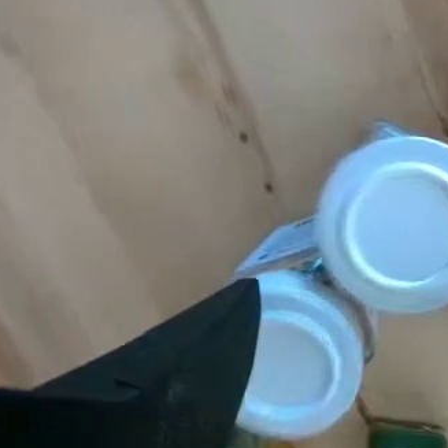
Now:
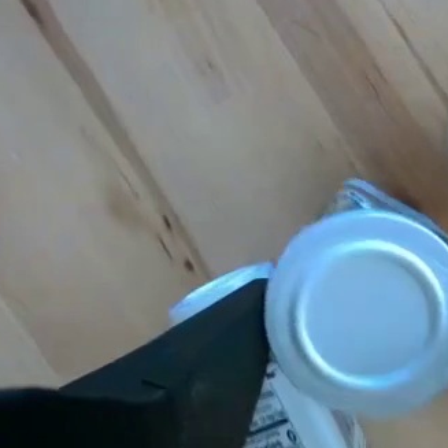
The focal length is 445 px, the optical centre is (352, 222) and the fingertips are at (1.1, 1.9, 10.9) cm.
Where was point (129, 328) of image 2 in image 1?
[189, 204]
